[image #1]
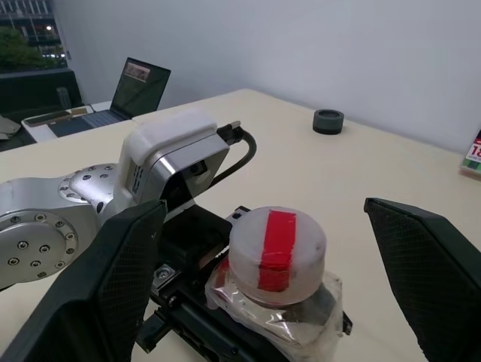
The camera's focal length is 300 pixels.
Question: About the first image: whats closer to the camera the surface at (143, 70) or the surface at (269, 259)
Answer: surface at (269, 259)

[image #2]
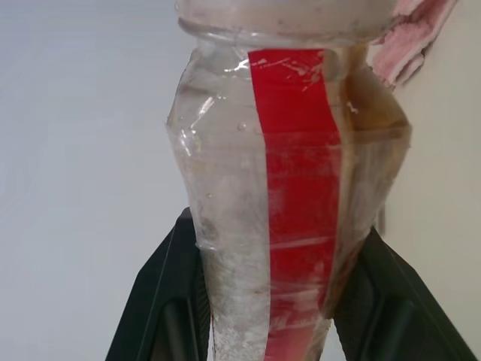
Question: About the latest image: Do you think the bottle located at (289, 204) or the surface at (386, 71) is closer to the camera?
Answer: bottle located at (289, 204)

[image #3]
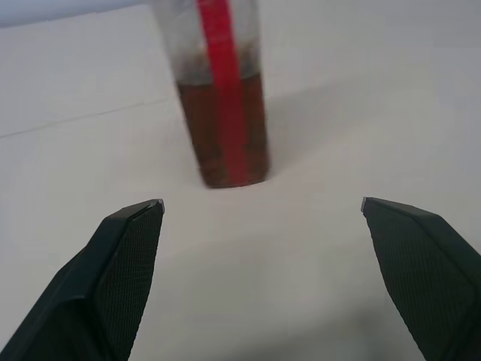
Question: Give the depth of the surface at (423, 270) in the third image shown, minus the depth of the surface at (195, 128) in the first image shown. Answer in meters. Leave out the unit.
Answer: -0.069

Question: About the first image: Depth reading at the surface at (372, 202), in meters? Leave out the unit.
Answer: 0.101

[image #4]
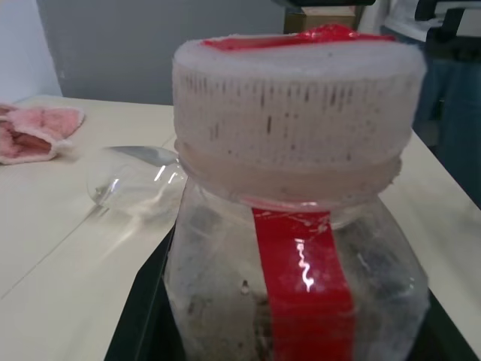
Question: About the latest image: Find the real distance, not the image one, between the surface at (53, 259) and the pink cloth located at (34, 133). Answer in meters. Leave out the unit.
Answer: 0.223

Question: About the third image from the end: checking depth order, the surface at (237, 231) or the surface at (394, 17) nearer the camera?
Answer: surface at (237, 231)

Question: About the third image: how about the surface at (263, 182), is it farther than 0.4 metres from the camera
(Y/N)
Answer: N

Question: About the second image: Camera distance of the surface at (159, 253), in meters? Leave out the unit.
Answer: 0.068

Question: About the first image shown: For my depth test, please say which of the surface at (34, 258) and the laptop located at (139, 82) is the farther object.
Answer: laptop located at (139, 82)

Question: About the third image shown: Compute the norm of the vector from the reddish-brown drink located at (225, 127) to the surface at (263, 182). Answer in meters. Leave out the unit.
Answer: 0.047

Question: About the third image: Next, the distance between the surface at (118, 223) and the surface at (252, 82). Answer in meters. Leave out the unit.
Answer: 0.099

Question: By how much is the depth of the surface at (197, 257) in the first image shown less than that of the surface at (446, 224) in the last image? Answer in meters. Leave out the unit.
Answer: 0.145

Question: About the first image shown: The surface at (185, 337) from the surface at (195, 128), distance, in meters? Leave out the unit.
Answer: 0.116

